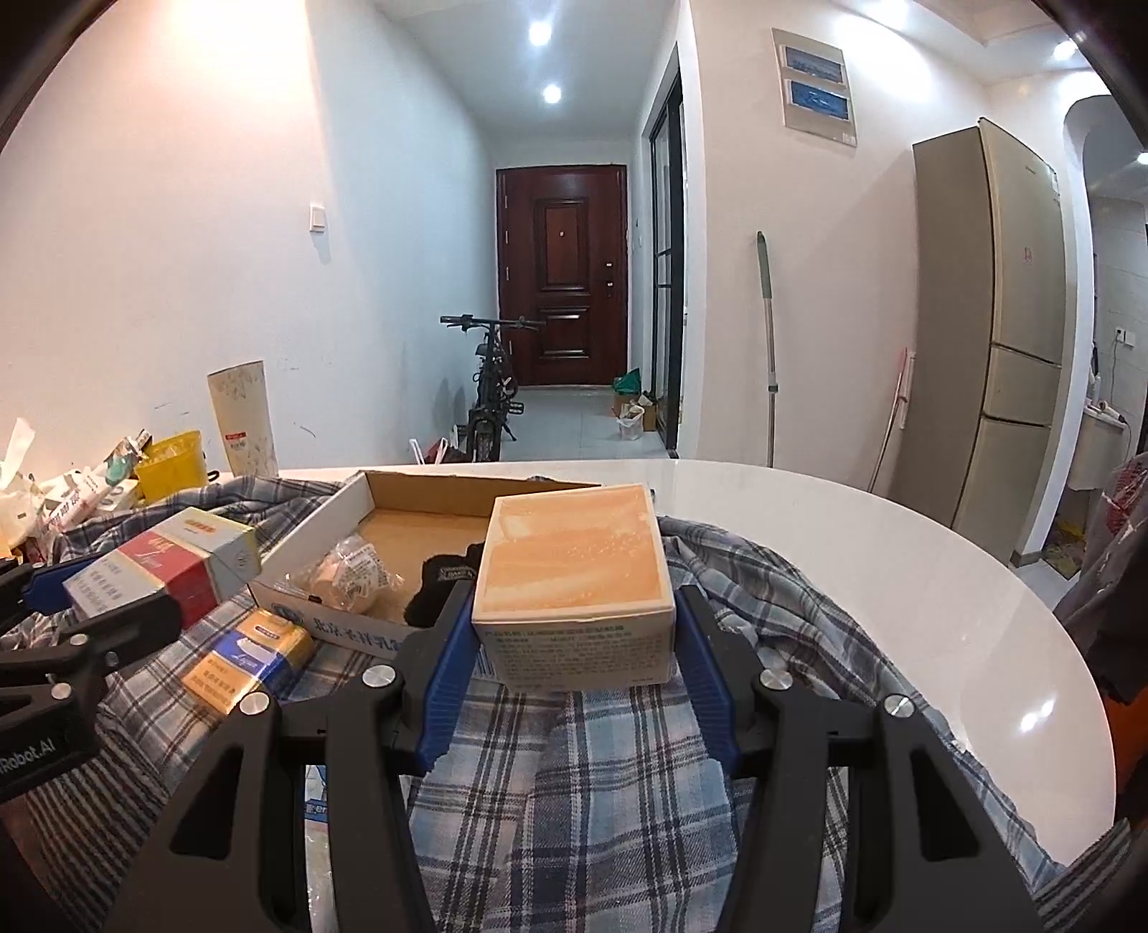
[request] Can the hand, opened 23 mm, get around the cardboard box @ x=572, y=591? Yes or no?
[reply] no
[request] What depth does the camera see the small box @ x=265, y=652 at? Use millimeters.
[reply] about 208 mm
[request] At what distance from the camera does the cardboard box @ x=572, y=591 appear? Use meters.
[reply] about 0.107 m
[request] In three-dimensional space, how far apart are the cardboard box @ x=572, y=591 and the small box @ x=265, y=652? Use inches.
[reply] about 9.0 in
